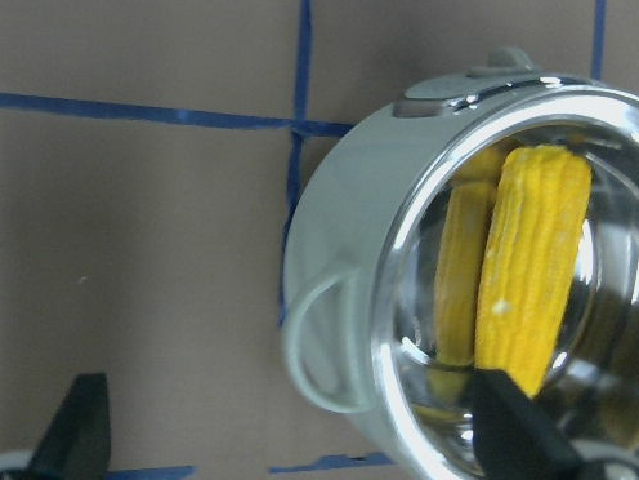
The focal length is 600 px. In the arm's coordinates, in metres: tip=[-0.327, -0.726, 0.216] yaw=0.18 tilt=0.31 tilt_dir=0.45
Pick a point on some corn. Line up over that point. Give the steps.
Corn: at (543, 192)
Going straight down, the gripper lands at: (153, 254)
Error right in the picture ≈ 0.211 m
Error up in the picture ≈ 0.037 m
Picture right, in the arm's axes = (cos(yaw), sin(yaw)) = (cos(0.18), sin(0.18)) = (0.984, 0.179)
Picture up, in the arm's axes = (-sin(yaw), cos(yaw)) = (-0.179, 0.984)
Move = error right × picture right + error up × picture up = 0.211 × (0.984, 0.179) + 0.037 × (-0.179, 0.984) = (0.201, 0.074) m
Goal = tip + move = (-0.327, -0.726) + (0.201, 0.074) = (-0.126, -0.652) m
Length of the move = √(0.201² + 0.074²) = 0.214 m
Already lined up (within 0.02 m)? 0.214 ≥ 0.02, so no
